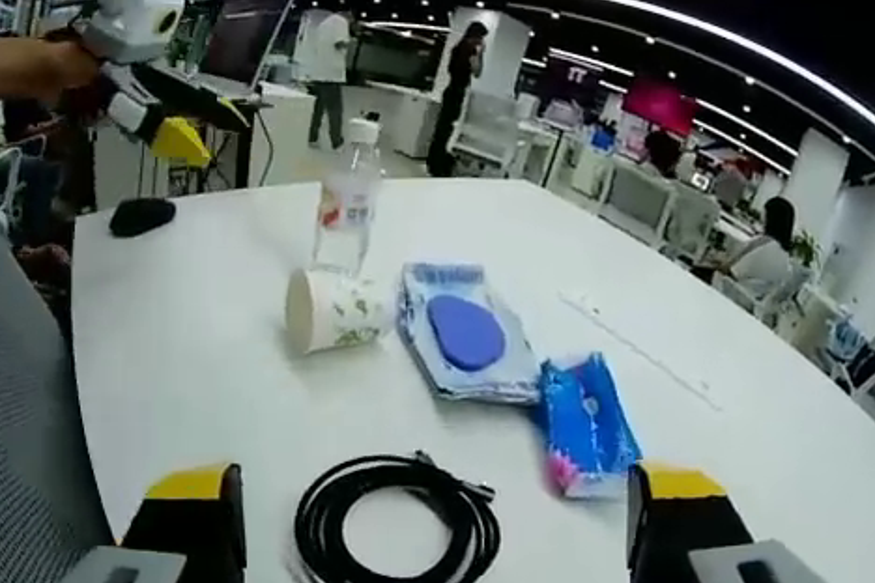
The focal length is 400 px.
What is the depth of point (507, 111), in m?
2.845
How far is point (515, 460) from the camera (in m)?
0.286
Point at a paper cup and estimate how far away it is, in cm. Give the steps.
Position in the image: (333, 307)
Opposite edges: (339, 273), (339, 346)
Apparent size = 346 - 273 = 73 px
True size ≈ 6.0 cm
Distance from the camera = focal length · true size / apparent size = 400 · 6.0 / 73 = 32.9 cm
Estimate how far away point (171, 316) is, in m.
0.311
